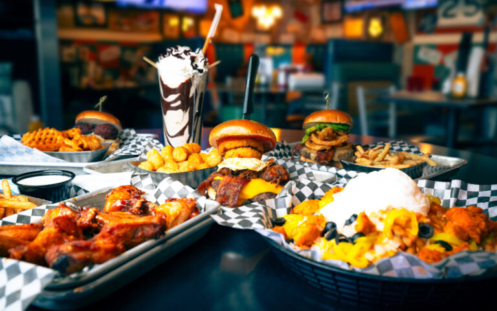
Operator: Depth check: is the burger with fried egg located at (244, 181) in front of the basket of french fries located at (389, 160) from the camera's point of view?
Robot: yes
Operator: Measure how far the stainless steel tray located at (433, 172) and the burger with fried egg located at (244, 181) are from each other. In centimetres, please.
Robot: 39 centimetres
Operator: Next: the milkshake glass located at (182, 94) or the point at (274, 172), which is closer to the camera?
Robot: the point at (274, 172)
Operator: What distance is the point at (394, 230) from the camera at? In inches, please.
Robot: 26 inches
